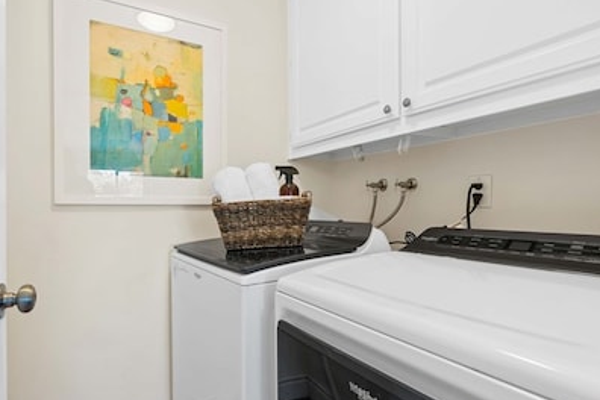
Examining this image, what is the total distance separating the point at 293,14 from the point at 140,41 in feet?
2.66

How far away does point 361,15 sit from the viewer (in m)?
1.46

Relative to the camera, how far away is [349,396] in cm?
72

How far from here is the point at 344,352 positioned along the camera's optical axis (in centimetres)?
74

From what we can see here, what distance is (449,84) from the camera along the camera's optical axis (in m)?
1.17

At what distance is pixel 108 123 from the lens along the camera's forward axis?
139 centimetres

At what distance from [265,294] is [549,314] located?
2.00ft

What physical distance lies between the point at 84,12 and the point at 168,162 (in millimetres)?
686

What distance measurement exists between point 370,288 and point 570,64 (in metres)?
0.71

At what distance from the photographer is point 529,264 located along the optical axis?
997 millimetres

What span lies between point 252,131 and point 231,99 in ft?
0.63

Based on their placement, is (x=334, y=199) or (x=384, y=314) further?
(x=334, y=199)

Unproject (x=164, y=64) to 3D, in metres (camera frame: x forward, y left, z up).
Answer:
(1.54, 0.63, 0.61)

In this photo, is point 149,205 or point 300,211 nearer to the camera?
point 300,211

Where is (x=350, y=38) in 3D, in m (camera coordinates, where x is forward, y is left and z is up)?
(1.51, -0.19, 0.66)

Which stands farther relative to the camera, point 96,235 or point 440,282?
point 96,235

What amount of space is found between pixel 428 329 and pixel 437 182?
1101 mm

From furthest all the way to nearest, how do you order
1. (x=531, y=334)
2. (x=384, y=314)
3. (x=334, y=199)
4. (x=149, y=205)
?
(x=334, y=199) > (x=149, y=205) > (x=384, y=314) > (x=531, y=334)

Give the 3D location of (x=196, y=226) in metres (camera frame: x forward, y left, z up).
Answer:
(1.64, 0.51, -0.13)

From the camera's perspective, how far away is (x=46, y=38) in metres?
1.28

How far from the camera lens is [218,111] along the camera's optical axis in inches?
67.0

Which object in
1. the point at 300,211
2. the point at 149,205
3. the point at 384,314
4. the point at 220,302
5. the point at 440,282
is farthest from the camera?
the point at 149,205

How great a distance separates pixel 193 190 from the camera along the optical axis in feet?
5.29
